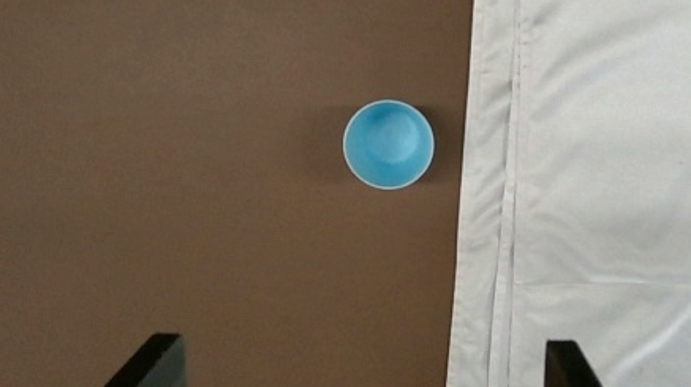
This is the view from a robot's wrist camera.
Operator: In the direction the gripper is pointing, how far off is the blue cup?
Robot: 43.6 centimeters.
